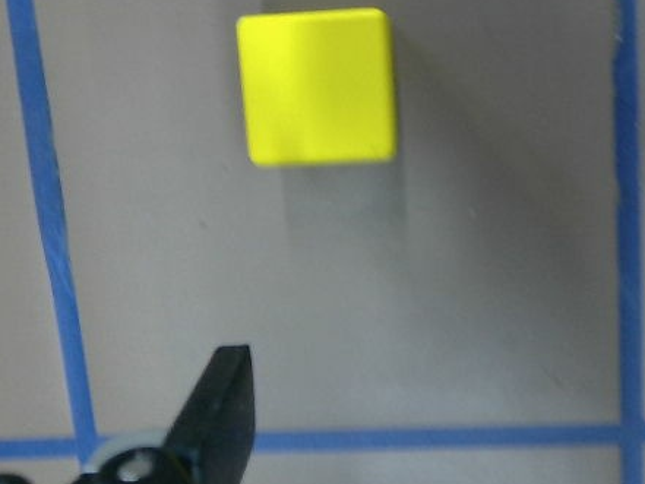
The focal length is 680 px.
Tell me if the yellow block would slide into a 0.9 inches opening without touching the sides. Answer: no
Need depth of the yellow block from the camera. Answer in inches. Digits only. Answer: 8.9
